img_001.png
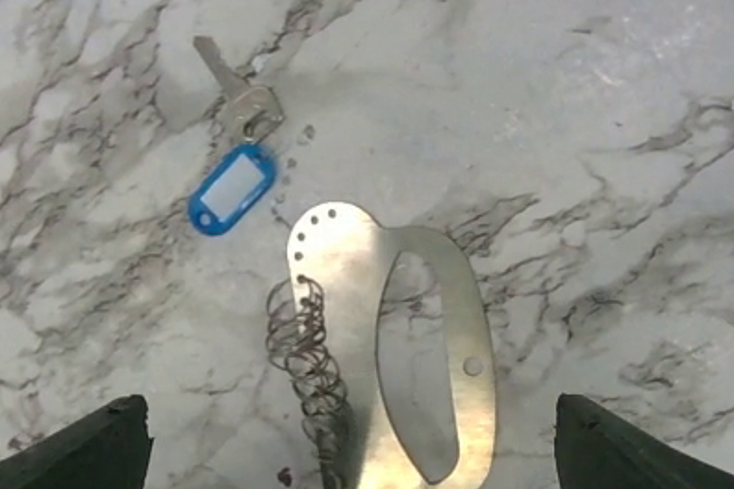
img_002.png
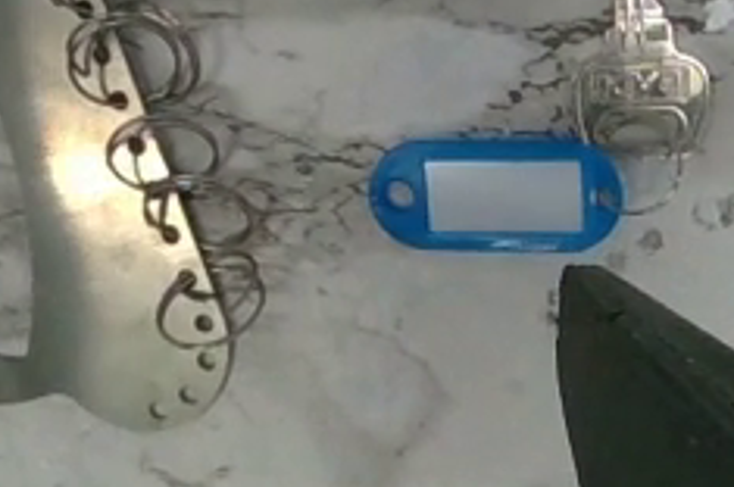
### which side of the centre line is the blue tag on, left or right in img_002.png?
right

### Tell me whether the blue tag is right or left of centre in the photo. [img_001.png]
left

